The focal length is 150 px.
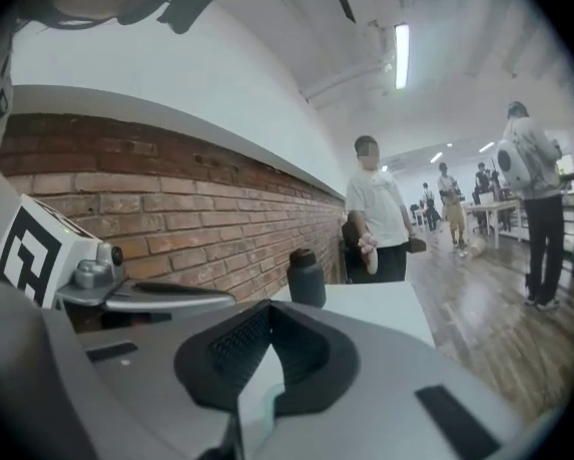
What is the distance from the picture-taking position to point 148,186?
31.3cm

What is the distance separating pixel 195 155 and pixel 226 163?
0.145 metres

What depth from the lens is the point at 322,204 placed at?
64.88 inches

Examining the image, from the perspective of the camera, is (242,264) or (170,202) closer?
(170,202)

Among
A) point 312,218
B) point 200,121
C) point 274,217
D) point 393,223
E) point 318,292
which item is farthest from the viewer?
point 312,218

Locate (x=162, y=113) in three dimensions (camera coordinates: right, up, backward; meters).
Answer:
(-0.324, 0.313, -0.264)

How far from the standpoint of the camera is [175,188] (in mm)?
385

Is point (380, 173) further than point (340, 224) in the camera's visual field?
No

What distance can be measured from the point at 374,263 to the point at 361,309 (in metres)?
0.597

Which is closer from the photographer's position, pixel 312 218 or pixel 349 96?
pixel 312 218

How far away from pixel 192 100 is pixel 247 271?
63.1 cm

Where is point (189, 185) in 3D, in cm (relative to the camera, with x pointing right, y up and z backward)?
(-31.8, 14.6, -42.8)

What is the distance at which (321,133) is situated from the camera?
1.862 metres

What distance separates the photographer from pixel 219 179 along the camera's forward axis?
21.30 inches

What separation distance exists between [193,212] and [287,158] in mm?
567

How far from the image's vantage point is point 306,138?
3.852 ft

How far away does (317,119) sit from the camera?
1.960m

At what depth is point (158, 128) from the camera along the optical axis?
1.091 feet

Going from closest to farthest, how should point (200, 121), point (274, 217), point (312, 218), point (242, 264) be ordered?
1. point (200, 121)
2. point (242, 264)
3. point (274, 217)
4. point (312, 218)

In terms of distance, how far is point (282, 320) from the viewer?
0.089 metres

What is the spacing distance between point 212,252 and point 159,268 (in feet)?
0.585

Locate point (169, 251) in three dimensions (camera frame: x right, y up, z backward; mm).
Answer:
(-325, -60, -349)

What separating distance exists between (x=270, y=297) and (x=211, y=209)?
47.6 centimetres
